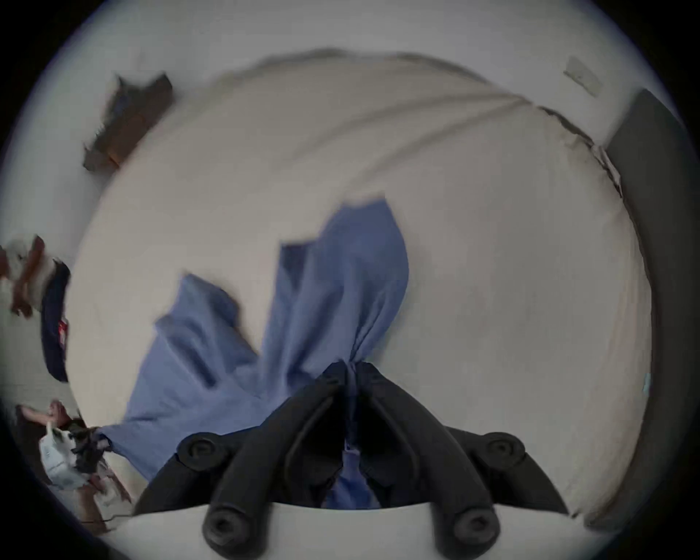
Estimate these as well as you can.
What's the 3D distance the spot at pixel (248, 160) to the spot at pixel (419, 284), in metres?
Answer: around 0.312 m
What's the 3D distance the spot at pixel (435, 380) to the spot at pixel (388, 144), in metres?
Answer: around 0.299 m
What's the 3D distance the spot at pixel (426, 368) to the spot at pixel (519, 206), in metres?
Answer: around 0.245 m
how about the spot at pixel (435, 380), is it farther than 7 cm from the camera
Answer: yes
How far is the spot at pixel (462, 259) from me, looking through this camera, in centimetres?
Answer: around 19.5 cm
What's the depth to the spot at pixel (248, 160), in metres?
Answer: around 0.271 m
